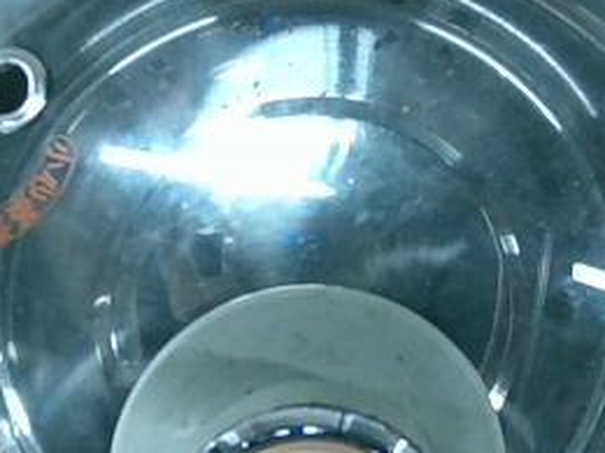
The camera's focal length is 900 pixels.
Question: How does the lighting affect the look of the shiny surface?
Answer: Bright light reflects off it, leaving a washed-out white glare near the upper middle.

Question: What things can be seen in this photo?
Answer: A glass lid, its knob with a pale round base, a metal-rimmed hole and orange lettering.

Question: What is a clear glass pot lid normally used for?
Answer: It covers a pot or pan during cooking while letting you see the food inside.

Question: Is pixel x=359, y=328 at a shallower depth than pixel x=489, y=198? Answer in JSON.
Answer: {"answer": true}

